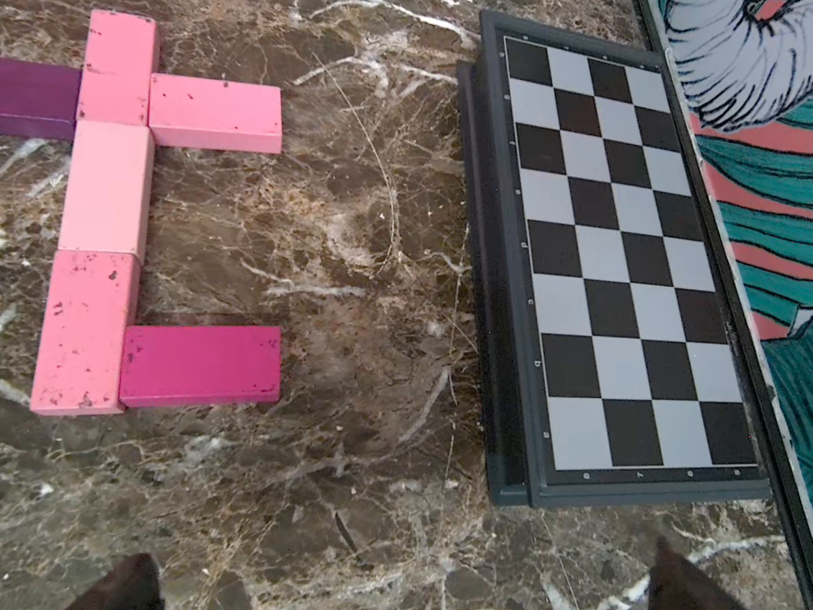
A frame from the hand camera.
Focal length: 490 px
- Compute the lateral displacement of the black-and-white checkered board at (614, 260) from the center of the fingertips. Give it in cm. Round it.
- right 11 cm
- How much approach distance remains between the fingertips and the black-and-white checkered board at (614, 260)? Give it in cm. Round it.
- 17 cm
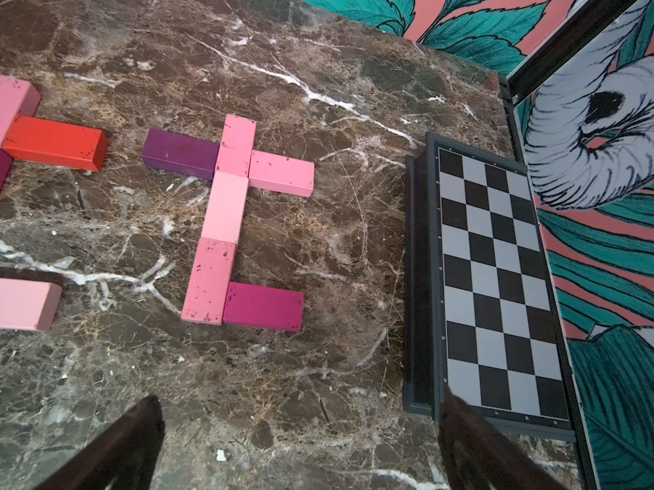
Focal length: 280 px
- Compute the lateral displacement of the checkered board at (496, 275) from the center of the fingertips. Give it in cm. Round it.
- right 18 cm
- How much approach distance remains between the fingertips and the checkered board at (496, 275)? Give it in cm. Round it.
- 15 cm
